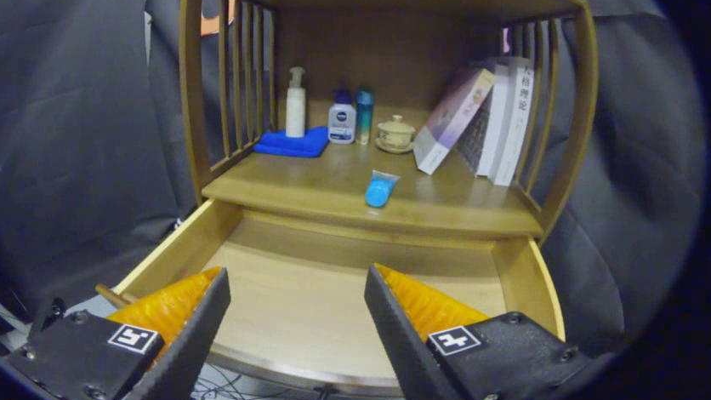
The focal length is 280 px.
Which has the lower depth value, the countertop at pixel [305, 185] or the blue cloth at pixel [292, 143]?
[A] the countertop [B] the blue cloth
-> [A] the countertop
Given the lidded cup at pixel [395, 133] and the small blue tube at pixel [380, 189], return the one farther from the camera.
[A] the lidded cup [B] the small blue tube
-> [A] the lidded cup
So how far away from us is pixel [467, 271] in this picture?
[A] 45.3 centimeters [B] 135.9 centimeters [C] 78.5 centimeters [D] 26.1 centimeters
-> [A] 45.3 centimeters
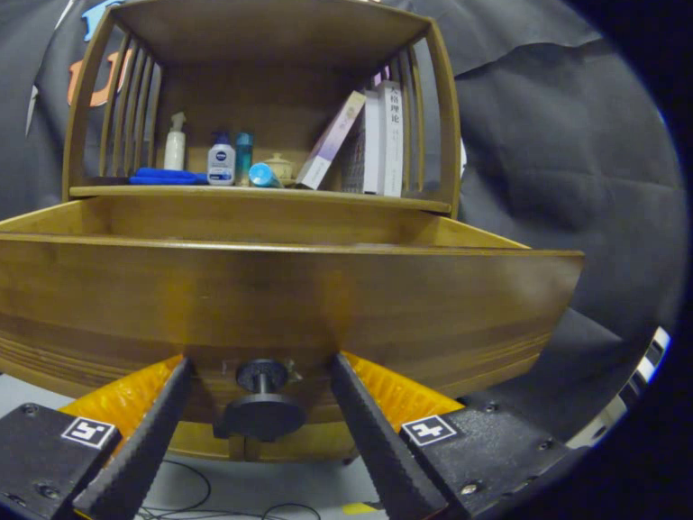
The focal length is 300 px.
Which has the lower depth value, the white spray bottle at pixel [175, 143] or the wooden drawer at pixel [255, 298]?
[A] the wooden drawer [B] the white spray bottle
-> [A] the wooden drawer
Given the countertop at pixel [364, 198] and the blue cloth at pixel [165, 177], return the one farther from the camera.
[A] the countertop [B] the blue cloth
-> [B] the blue cloth
So how far away from us is the small white bottle at pixel [221, 164] in this picture?
[A] 57.2 centimeters [B] 106.9 centimeters [C] 200.0 centimeters [D] 374.1 centimeters
-> [A] 57.2 centimeters
